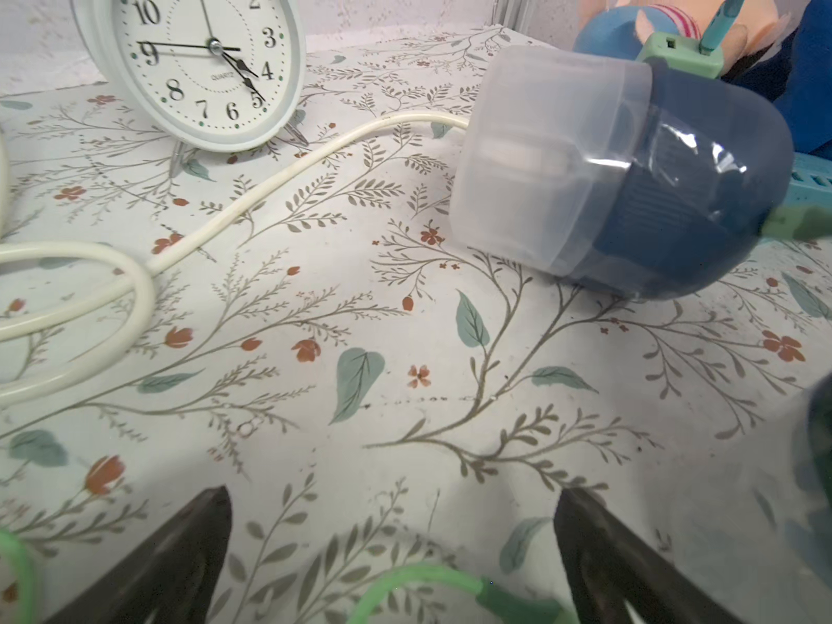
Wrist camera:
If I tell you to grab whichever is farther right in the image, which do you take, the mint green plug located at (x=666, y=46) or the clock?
The mint green plug

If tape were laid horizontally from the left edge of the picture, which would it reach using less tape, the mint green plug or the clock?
The clock

